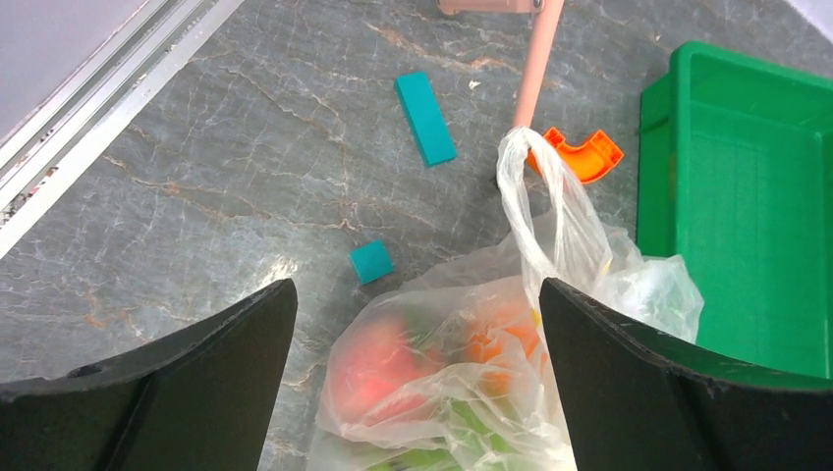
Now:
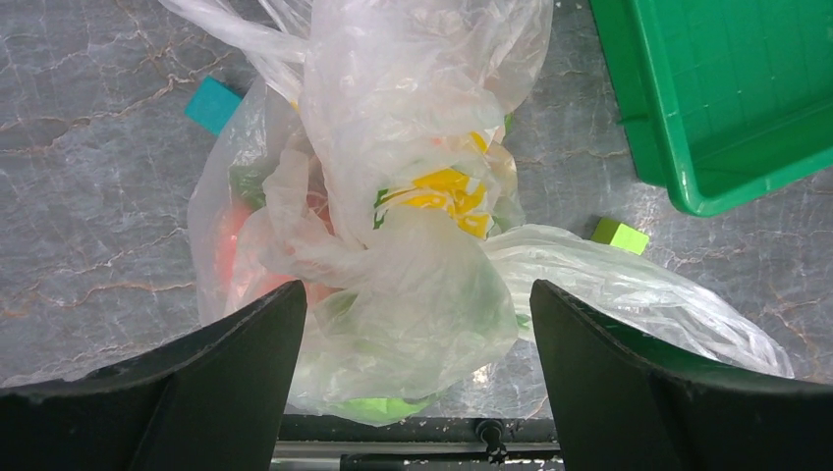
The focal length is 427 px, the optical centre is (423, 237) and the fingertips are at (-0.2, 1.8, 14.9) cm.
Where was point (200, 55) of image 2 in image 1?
[373, 218]
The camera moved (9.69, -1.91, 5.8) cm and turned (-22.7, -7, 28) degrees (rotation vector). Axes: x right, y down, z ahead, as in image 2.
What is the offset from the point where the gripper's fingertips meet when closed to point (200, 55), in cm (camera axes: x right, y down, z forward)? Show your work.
In image 1: (373, 218)
Lens distortion: small
With the camera's turn undone = (373, 218) rotated by (22.7, 7, -28) degrees = (375, 60)
Parallax in x = 375 − 200 = 175 px
Pixels from centre = 375 − 423 = -48 px
Depth = (focal length × move right − pixels from centre × move ahead) ÷ parallax = (427 × 9.69 − (-48) × 5.8) ÷ 175 = (4137.63 − (-278.4)) ÷ 175 = 4416.03 ÷ 175 = 25.2 cm
Right of the camera ≈ -13.3 cm
Down from the camera ≈ -10.9 cm
From the fingertips = (right, down, depth) − fingertips = (-13.3, -10.9, 25.2) − (-0.2, 1.8, 14.9) = (-13.1, -12.7, 10.3) cm
Would the fingertips close on that exact spot? no
